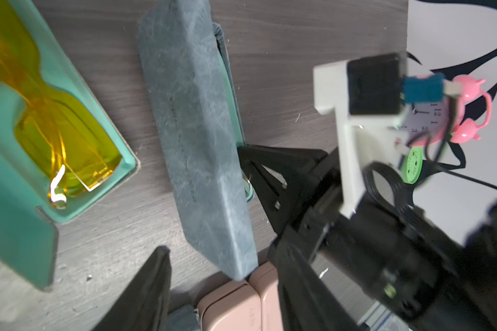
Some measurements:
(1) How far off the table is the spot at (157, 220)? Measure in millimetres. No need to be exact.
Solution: The spot at (157, 220) is 0 millimetres above the table.
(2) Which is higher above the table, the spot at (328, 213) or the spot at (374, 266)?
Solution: The one that's higher is the spot at (374, 266).
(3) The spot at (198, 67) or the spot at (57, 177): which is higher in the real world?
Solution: Of the spot at (198, 67) and the spot at (57, 177), the spot at (198, 67) is higher.
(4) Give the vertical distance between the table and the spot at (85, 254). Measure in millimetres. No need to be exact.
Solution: Relative to the table, the height of the spot at (85, 254) is 0 millimetres.
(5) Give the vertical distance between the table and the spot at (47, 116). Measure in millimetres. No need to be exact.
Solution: The spot at (47, 116) is 20 millimetres above the table.
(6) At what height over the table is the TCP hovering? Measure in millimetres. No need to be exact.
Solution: To bring its tips level with the table, the hand must descend 124 millimetres.
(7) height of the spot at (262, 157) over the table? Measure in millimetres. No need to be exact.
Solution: The spot at (262, 157) is 68 millimetres above the table.
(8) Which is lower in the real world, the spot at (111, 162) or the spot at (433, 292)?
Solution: Of the spot at (111, 162) and the spot at (433, 292), the spot at (111, 162) is lower.
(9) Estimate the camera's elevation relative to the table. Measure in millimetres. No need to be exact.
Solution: The camera is 199 millimetres above the table.
